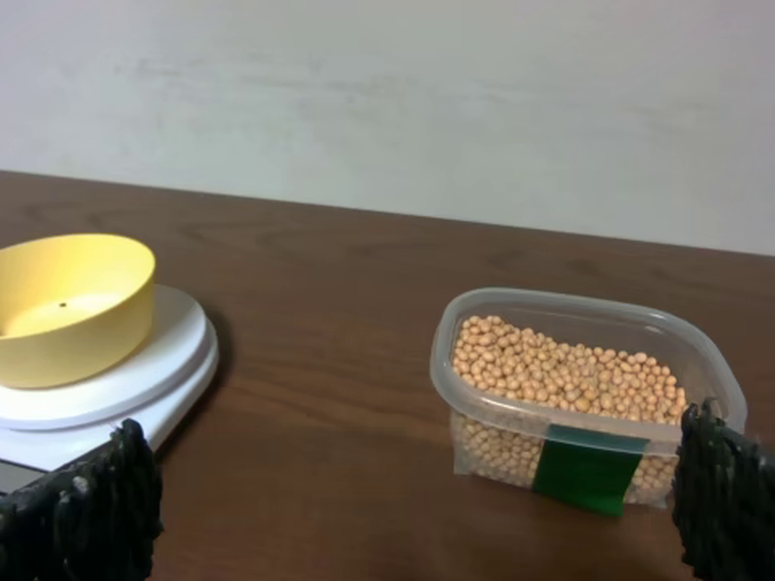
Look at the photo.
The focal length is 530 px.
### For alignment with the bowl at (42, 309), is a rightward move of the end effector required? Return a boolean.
False

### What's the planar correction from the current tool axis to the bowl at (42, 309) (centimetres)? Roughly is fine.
left by 24; down by 8

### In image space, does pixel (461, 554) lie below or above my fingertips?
Below

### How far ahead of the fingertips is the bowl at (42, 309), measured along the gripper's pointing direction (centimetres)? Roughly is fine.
23

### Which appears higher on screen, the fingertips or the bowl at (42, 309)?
The bowl at (42, 309)

